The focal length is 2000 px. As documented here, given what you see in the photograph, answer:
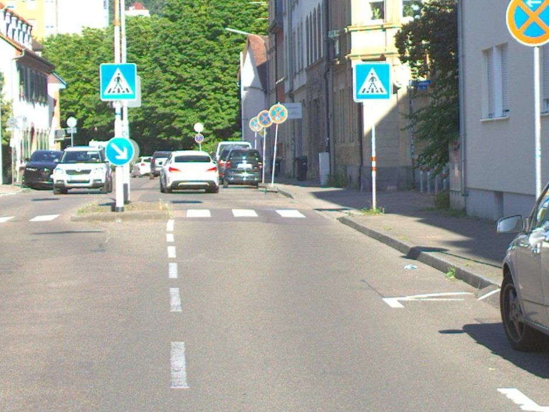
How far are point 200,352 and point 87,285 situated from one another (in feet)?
23.7

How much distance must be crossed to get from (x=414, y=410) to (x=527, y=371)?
2.43m

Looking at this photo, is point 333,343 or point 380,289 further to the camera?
point 380,289

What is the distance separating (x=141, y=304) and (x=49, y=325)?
2.23 meters

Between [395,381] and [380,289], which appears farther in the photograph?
[380,289]

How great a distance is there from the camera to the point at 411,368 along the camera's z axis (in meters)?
13.9

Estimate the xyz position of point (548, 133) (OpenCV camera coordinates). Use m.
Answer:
(4.38, -1.16, 31.94)

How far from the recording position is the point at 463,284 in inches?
879

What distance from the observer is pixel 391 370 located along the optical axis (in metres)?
13.9

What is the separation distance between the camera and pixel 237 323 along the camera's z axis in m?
17.4

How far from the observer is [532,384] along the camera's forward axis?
42.8 ft

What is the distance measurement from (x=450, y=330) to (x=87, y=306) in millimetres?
4137

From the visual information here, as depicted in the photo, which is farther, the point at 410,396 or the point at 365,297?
the point at 365,297

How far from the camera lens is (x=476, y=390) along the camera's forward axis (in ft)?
41.8

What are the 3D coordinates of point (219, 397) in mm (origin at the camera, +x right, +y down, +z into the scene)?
(-339, 1159, 12251)

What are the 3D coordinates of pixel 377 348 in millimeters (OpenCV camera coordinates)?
(795, 1094, 15491)

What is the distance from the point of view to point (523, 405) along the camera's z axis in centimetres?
1188

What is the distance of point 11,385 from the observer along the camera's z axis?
12.9 meters

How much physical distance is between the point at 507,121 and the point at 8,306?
17.6m

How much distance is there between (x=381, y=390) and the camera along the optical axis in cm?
1271

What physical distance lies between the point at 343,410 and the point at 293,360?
271 cm

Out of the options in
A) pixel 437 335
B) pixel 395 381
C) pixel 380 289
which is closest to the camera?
pixel 395 381

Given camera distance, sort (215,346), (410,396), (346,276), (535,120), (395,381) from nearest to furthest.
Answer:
(410,396) < (395,381) < (215,346) < (346,276) < (535,120)
